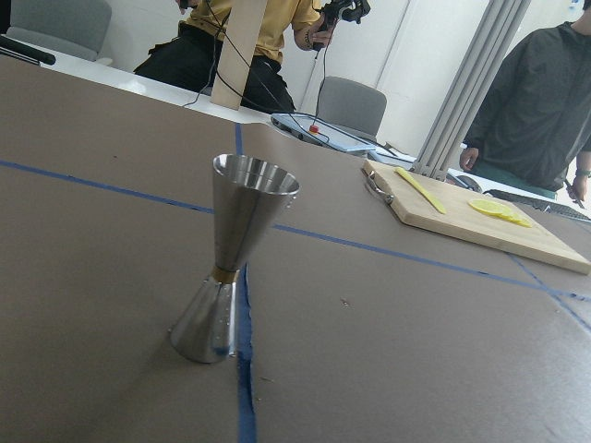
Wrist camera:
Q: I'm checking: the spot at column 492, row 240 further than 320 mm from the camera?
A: Yes
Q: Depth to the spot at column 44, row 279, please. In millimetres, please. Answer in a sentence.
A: The spot at column 44, row 279 sits 292 mm from the camera.
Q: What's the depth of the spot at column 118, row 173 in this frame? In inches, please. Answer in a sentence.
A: The z-distance from the camera to the spot at column 118, row 173 is 17.8 in.
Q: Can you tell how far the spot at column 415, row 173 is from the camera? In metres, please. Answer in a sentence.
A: Seen from the camera, the spot at column 415, row 173 lies at a depth of 0.860 m.
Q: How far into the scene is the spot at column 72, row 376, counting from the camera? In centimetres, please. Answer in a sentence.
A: The spot at column 72, row 376 lies at roughly 23.8 cm from the camera.
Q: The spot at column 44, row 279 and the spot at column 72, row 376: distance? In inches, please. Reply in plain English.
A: Straight-line distance, the spot at column 44, row 279 to the spot at column 72, row 376: 3.4 in.
